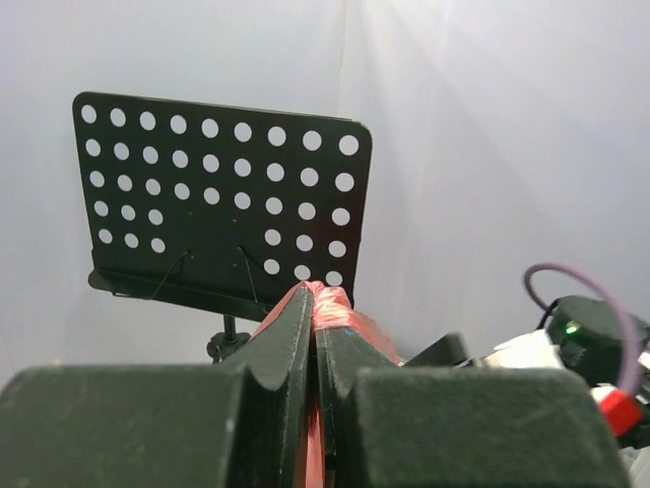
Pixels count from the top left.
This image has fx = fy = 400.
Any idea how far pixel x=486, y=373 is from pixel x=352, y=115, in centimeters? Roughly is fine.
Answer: 101
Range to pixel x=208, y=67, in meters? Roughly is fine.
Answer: 0.69
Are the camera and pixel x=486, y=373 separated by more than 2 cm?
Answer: Yes.
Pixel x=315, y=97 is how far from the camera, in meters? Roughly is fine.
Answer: 0.92
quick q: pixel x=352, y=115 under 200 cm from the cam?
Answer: Yes.
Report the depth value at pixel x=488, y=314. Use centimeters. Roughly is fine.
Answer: 94
